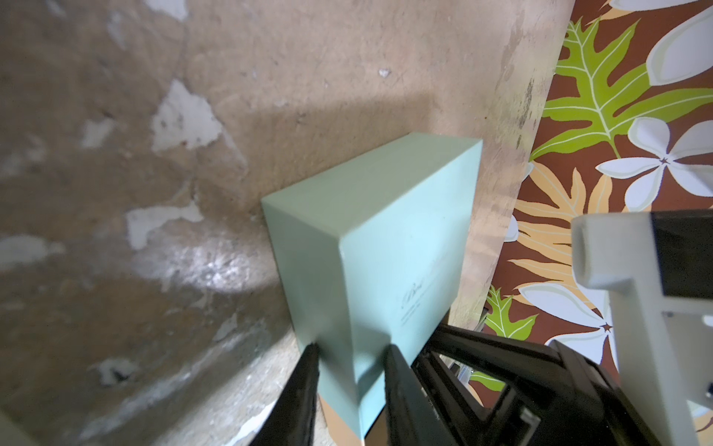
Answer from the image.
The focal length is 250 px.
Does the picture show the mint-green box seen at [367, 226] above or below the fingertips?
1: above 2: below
1
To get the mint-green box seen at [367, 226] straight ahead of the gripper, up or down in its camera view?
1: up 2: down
1
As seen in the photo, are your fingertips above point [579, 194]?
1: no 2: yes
1
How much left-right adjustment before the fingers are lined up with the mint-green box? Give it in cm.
right: 0.3cm
